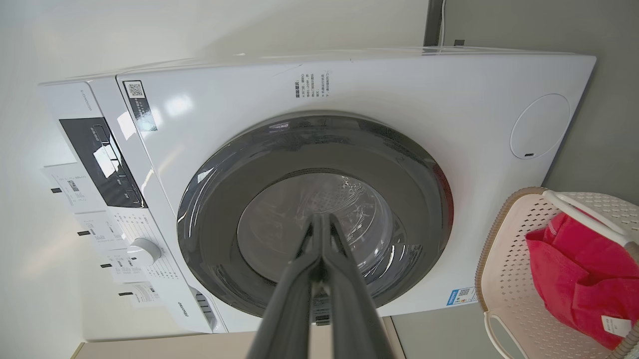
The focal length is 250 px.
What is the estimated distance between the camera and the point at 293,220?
0.499 metres

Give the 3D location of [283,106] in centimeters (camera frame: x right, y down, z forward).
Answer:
(-5.4, -13.7, 36.7)

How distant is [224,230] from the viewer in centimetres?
43.3

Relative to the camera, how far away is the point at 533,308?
47.2cm

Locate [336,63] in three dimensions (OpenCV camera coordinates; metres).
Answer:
(0.024, -0.191, 0.346)

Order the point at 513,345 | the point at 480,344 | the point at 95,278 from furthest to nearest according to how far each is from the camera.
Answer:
the point at 95,278 > the point at 480,344 > the point at 513,345

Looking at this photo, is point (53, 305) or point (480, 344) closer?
point (480, 344)

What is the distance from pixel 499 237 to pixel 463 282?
7.89 inches

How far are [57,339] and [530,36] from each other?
8.300 feet

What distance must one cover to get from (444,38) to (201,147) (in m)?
0.863

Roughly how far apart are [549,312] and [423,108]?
471mm

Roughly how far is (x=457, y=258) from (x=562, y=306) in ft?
0.629

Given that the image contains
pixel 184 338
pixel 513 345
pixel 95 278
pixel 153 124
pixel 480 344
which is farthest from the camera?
pixel 184 338

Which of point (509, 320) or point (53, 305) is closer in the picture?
point (509, 320)

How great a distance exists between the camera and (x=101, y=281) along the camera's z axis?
1.207 metres

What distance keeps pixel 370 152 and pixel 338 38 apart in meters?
0.636

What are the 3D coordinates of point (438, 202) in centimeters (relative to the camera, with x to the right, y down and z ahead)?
(20.4, 0.8, 42.1)

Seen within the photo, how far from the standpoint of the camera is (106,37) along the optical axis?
2.421 feet

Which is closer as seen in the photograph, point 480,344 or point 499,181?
point 499,181

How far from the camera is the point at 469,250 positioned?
0.543 metres

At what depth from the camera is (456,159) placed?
435 mm

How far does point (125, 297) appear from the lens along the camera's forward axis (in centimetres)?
128.6

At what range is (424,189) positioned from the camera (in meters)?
0.405
